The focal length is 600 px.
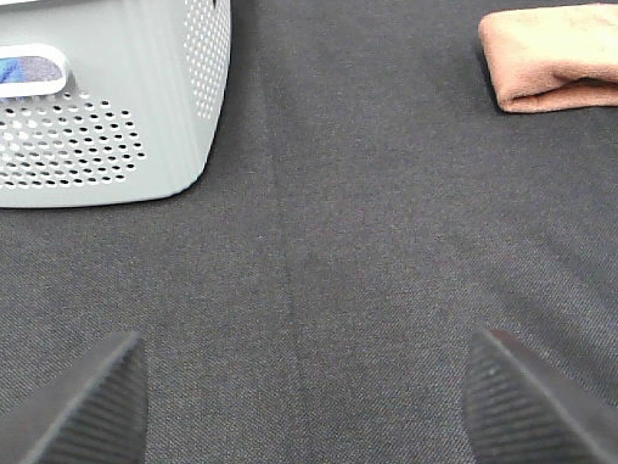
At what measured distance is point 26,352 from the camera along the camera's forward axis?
1.278 feet

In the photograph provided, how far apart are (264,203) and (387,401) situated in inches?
7.02

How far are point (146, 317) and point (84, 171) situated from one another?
4.63 inches

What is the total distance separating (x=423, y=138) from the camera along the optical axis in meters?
0.50

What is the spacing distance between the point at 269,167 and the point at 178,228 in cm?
9.1

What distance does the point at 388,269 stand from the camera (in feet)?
1.39

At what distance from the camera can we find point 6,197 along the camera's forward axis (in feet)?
1.48

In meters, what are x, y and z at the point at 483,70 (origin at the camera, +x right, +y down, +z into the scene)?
(0.163, -0.151, 0.559)

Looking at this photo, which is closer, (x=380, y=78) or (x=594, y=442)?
(x=594, y=442)

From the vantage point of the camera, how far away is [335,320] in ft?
1.31

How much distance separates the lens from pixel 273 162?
49.2 centimetres

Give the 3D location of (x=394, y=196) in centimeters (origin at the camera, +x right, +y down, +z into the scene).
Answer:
(6.6, -2.7, 46.5)

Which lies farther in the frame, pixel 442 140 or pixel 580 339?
pixel 442 140

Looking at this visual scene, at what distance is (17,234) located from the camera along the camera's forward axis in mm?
452

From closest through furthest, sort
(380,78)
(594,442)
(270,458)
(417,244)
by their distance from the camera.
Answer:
1. (594,442)
2. (270,458)
3. (417,244)
4. (380,78)

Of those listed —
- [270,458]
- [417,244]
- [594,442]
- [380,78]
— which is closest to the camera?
[594,442]

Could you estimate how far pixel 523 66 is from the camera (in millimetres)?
491

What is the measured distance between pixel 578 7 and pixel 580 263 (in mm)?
248

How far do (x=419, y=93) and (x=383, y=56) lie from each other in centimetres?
6.2

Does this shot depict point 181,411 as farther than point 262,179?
No

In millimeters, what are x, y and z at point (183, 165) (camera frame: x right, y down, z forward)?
(-94, -50, 448)

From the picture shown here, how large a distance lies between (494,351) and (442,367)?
0.28 meters

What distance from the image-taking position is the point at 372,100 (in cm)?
53.8
